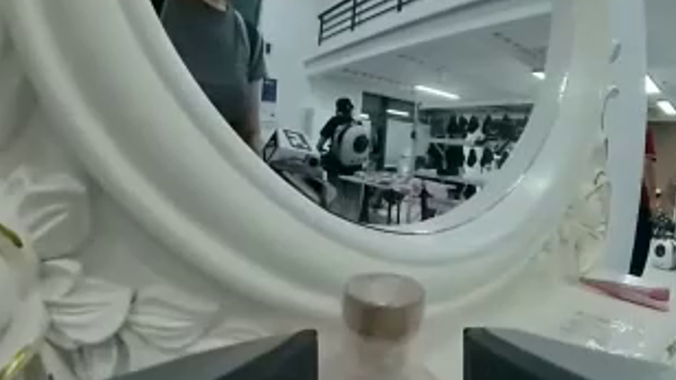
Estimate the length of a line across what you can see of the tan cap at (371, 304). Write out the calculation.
Actual size ≈ 2.8 cm
Edges: (342, 301), (423, 310)
Apparent size = √((423 − 342)² + (310 − 301)²) = 81 px
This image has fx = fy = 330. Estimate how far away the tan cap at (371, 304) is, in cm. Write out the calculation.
Distance = focal length × actual size / apparent size = 330 × 2.8 / 81 = 11.4 cm
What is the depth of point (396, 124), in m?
4.62
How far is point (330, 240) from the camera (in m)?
0.15
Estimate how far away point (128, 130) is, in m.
0.09
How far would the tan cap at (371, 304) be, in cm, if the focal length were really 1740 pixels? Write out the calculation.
Distance = focal length × actual size / apparent size = 1740 × 2.8 / 81 = 60.1 cm
